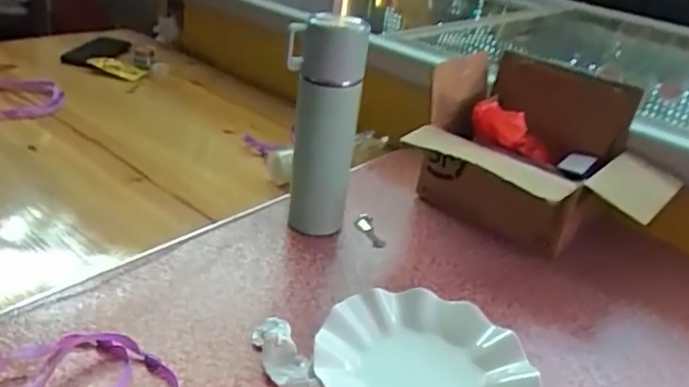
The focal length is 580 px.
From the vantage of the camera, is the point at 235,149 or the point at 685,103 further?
the point at 685,103

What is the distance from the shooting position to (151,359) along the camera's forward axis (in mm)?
477

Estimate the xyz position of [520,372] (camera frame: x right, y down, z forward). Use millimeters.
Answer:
(147, 150, 493)

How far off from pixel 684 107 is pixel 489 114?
134.7 cm

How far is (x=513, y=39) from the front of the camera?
4.573 feet

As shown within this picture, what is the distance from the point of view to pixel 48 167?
2.595ft

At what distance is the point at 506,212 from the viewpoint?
2.186 ft

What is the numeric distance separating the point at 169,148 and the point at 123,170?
0.088 meters

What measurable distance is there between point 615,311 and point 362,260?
0.871 ft

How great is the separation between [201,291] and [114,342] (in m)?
0.100

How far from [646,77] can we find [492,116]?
48.17 inches

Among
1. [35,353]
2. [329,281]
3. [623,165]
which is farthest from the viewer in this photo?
[623,165]

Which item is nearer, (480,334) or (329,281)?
(480,334)

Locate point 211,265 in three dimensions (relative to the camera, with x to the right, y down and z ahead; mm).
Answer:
(-137, 74, 594)

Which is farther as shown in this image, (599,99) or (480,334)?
(599,99)

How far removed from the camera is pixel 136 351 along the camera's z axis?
1.583 ft

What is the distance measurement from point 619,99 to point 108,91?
2.825 ft

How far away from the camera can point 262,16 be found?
109.6cm

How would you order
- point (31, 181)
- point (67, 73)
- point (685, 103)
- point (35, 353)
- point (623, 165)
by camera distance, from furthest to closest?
point (685, 103)
point (67, 73)
point (31, 181)
point (623, 165)
point (35, 353)

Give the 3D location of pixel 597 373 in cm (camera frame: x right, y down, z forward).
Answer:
(22.8, 16.2, 53.4)

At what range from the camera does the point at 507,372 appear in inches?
19.55

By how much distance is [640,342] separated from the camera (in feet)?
1.897

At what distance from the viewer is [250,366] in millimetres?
490
